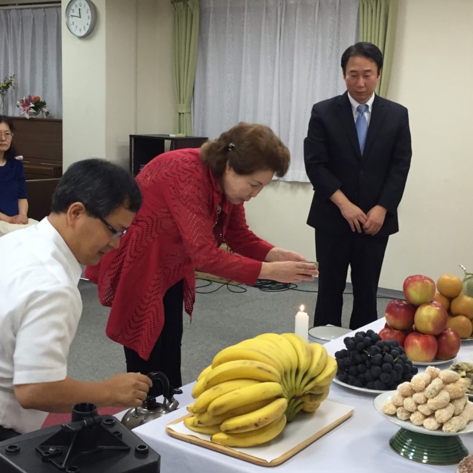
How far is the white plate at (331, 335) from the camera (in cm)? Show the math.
Edges: (308, 336), (350, 331)
True size ≈ 16.7 cm
Size in pixels = sqrt((350 - 308)^2 + (336 - 331)^2) = 42 px
Focal length ≈ 690 px
Depth = focal length * true size / size in pixels = 690 * 16.7 / 42 = 274.4 cm
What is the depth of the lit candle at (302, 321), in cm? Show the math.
Edges: (303, 304), (302, 337)
True size ≈ 9.6 cm
Size in pixels = sqrt((303 - 302)^2 + (337 - 304)^2) = 33 px
Depth = focal length * true size / size in pixels = 690 * 9.6 / 33 = 200.7 cm
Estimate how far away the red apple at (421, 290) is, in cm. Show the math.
Edges: (403, 290), (436, 290)
True size ≈ 8.8 cm
Size in pixels = 436 - 403 = 33 px
Depth = focal length * true size / size in pixels = 690 * 8.8 / 33 = 184.0 cm
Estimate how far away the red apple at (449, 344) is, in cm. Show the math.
Edges: (448, 328), (448, 360)
True size ≈ 8.4 cm
Size in pixels = 360 - 328 = 32 px
Depth = focal length * true size / size in pixels = 690 * 8.4 / 32 = 181.1 cm
